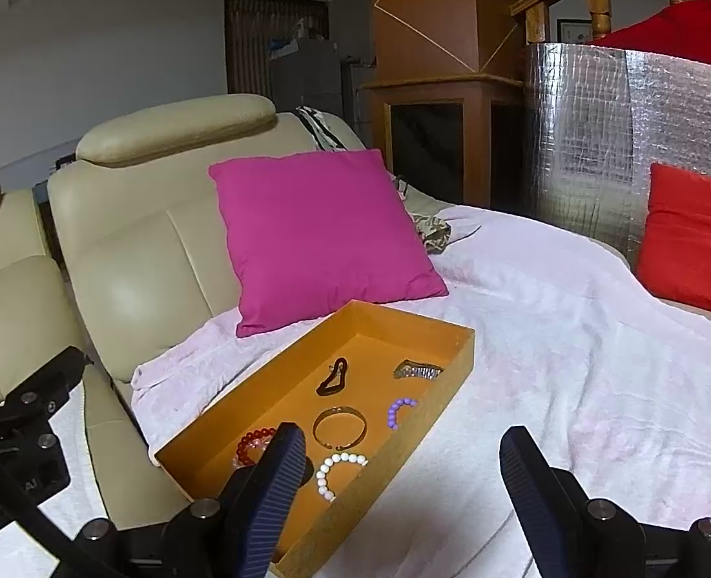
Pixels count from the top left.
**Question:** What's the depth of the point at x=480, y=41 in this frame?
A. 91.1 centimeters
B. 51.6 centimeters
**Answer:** A.

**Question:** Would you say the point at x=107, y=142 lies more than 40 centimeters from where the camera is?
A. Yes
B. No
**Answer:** A.

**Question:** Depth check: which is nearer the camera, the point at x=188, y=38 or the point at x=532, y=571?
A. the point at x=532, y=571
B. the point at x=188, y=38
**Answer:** A.

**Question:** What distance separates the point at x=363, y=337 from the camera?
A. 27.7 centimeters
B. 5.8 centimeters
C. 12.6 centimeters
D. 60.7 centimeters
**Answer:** D.

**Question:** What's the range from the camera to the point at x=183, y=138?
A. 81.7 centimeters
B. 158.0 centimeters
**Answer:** A.

